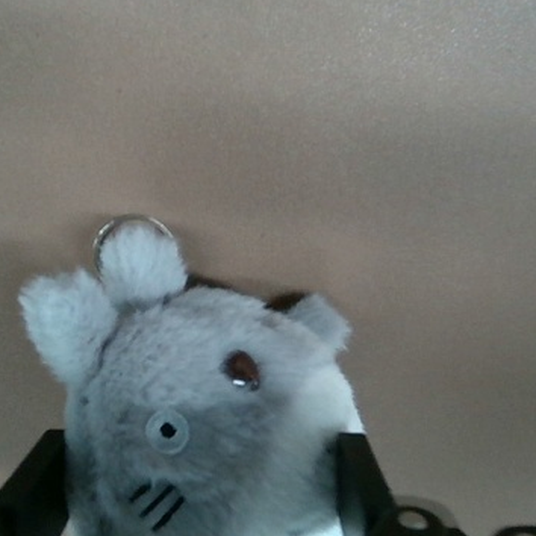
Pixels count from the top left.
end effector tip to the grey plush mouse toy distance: 4.0 cm.
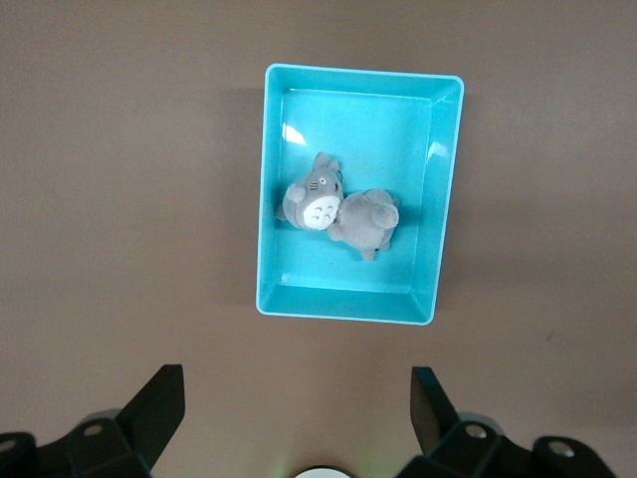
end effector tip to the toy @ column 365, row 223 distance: 37.3 cm.
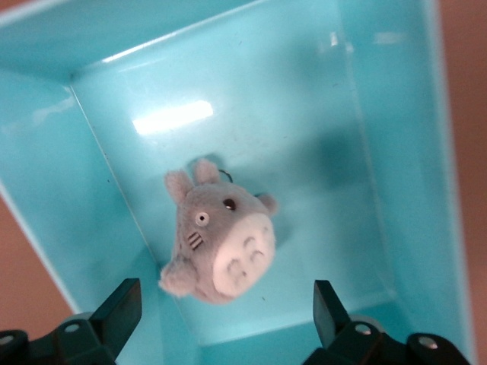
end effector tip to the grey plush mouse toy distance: 4.2 cm.
